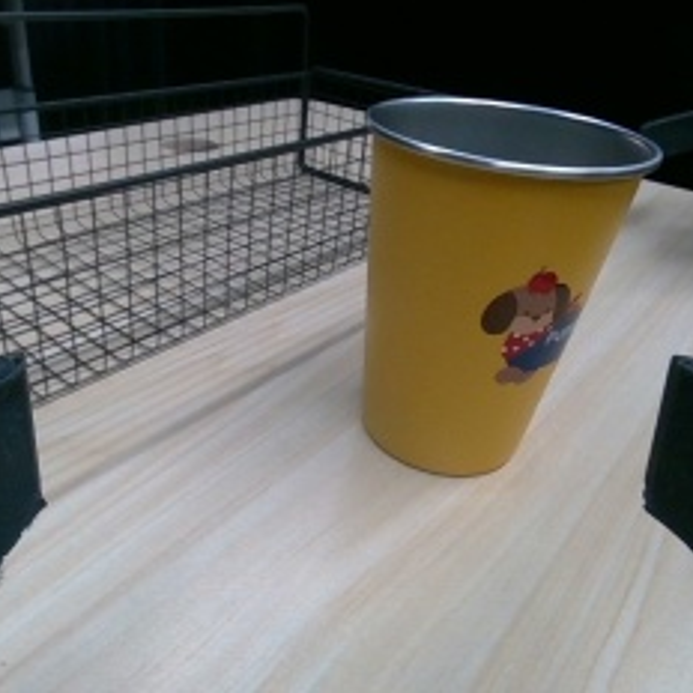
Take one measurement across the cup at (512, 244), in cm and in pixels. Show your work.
Real size: about 12.6 cm
Edges: (508, 459), (515, 101)
Apparent size = sqrt((515 - 508)^2 + (459 - 101)^2) = 358 px
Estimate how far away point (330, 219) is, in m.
0.429
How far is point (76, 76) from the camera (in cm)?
235.8
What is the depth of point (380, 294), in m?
0.206
